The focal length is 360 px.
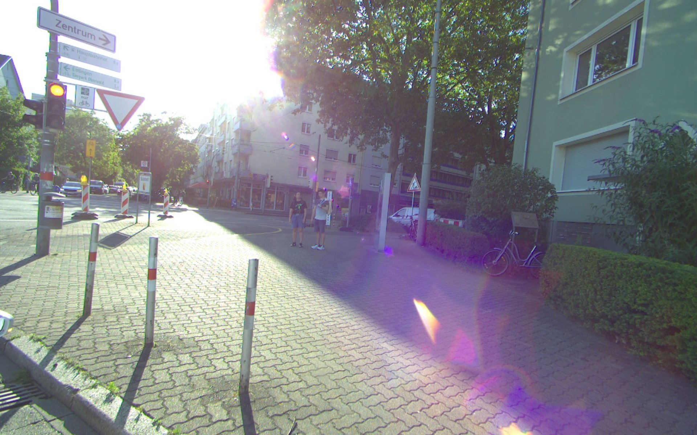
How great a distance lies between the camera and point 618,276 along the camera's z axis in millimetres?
4319

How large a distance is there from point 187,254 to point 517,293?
705 centimetres

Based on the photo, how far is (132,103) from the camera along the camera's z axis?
708 cm

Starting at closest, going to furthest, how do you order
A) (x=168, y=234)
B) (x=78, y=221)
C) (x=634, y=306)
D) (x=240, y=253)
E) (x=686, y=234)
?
(x=634, y=306) → (x=686, y=234) → (x=240, y=253) → (x=168, y=234) → (x=78, y=221)

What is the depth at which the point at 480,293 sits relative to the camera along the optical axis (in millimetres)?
6692

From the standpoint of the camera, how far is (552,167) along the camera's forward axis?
11706 millimetres

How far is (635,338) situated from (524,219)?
17.0 ft

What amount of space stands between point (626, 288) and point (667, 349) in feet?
2.32

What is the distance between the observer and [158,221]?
49.3 feet

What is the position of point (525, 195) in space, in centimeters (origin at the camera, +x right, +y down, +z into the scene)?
(455, -79, 931)

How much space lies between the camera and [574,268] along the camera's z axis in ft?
16.8

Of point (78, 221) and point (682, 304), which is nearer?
point (682, 304)

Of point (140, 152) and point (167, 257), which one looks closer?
point (167, 257)

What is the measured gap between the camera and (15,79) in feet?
180

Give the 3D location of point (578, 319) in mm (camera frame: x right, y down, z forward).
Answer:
(3387, 1314, 5301)

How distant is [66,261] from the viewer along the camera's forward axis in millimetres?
6525

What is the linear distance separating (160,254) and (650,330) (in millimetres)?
8261

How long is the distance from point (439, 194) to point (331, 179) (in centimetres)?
2385

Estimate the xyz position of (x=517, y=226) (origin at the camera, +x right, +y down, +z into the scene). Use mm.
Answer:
(4158, -24, 8871)

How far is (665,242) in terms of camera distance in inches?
187

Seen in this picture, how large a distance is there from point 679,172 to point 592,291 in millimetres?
2104

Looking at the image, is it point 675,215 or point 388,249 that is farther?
point 388,249

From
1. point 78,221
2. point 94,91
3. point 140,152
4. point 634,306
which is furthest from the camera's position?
point 140,152
